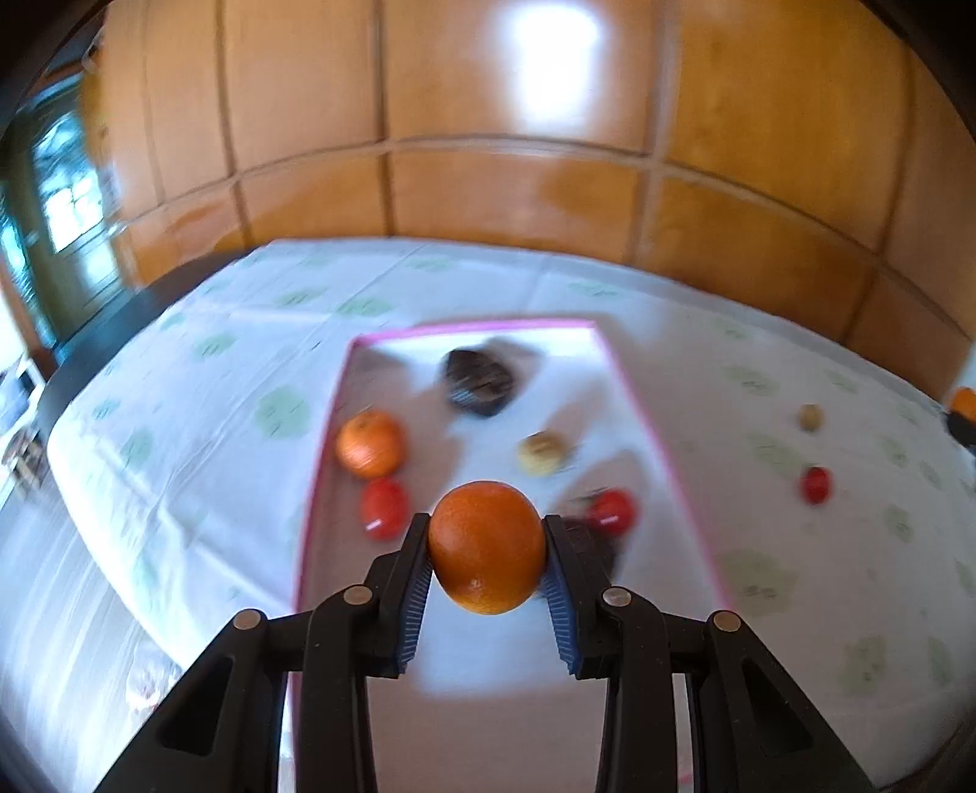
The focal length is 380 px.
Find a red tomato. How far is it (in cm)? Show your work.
Position in the image: (384, 507)
Endpoints: (360, 509), (409, 509)
Size in pixels = 409 − 360 = 49 px
Real size ≈ 2.4 cm
Depth = focal length × real size / size in pixels = 380 × 2.4 / 49 = 18.6 cm
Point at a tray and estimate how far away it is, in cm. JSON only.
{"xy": [486, 709], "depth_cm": 12.7}
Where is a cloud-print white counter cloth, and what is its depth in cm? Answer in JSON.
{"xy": [184, 455], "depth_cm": 22.4}
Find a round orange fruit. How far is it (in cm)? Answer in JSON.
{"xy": [486, 540], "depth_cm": 9.5}
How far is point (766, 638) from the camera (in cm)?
13.9
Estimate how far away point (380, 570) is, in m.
0.086
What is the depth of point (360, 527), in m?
0.190
